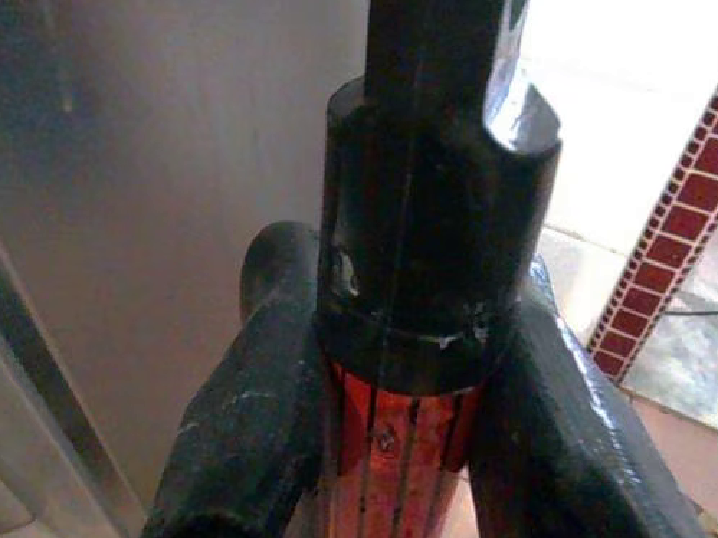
| the spot at pixel [249, 350] distance from lens | 67 mm. |
| the spot at pixel [258, 358] distance from viewpoint | 65 mm. |
| camera-to-spot at pixel [259, 239] distance | 106 mm. |
| camera range to the spot at pixel [430, 376] | 67 mm. |
| the spot at pixel [462, 330] camera range | 64 mm. |
